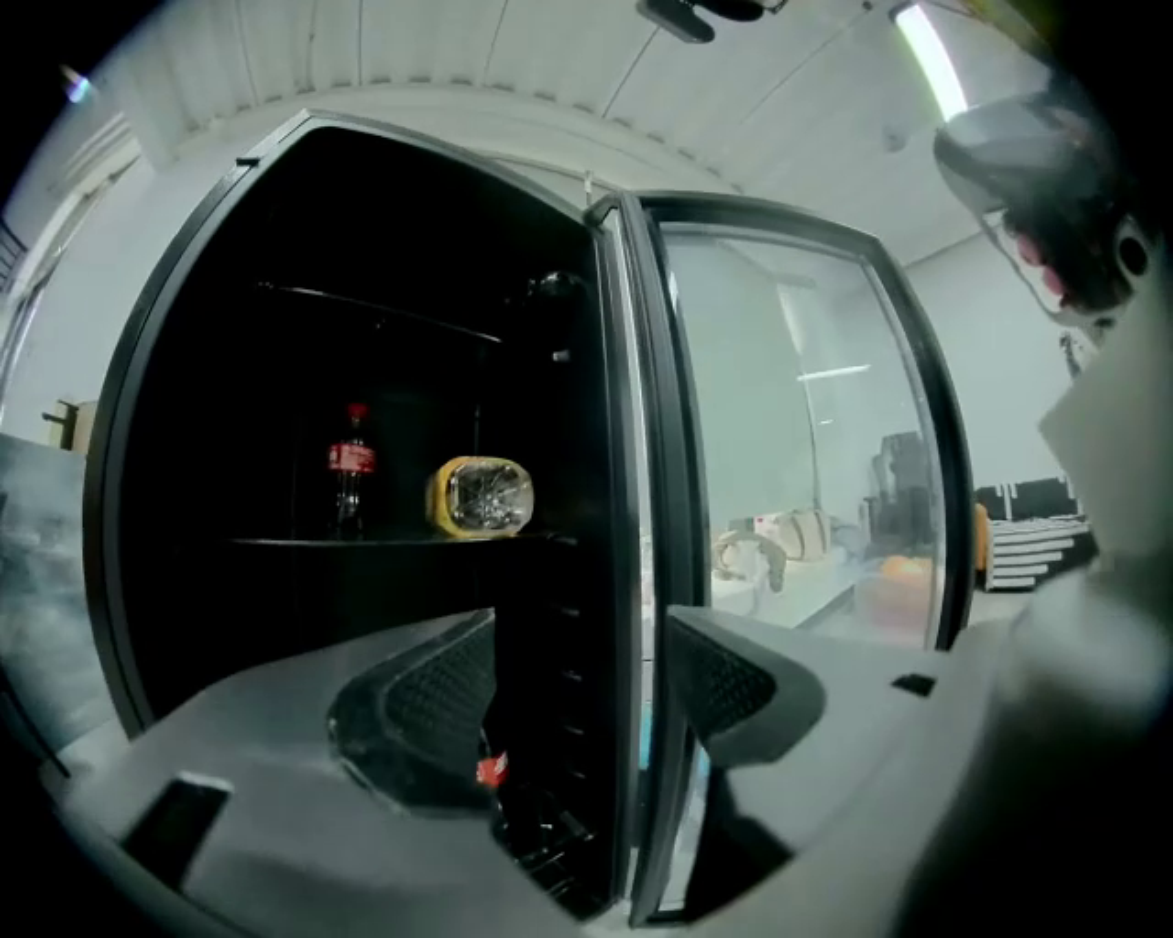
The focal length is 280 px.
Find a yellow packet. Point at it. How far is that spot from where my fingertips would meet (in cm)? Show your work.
Where the fingertips would meet: pixel (606, 598), depth ≈ 11.0 cm
Yellow packet: pixel (482, 499), depth ≈ 29.2 cm
Forward = object depth - fingertip depth = 29.2 - 11.0 = 18.2 cm
Right of the fingertips ≈ -12.3 cm
Down from the fingertips ≈ -2.3 cm
Total distance = √(forward² + right² + down²) = √(18.2² + (-12.3)² + (-2.3)²) = 22.1 cm
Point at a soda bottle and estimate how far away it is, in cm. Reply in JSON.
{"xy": [347, 471], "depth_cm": 27.1}
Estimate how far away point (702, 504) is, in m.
0.207
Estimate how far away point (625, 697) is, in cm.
21.2
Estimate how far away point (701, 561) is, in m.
0.197
